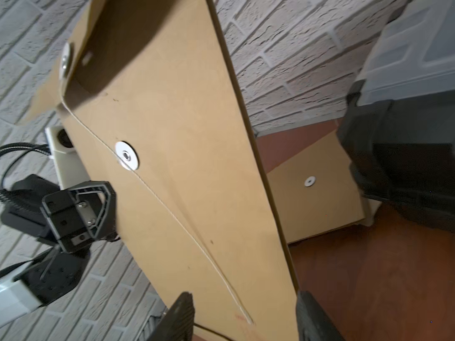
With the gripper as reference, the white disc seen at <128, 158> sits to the left.
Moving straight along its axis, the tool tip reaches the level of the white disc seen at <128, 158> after 106 mm.
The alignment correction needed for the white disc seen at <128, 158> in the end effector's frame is 102 mm left and 26 mm up.
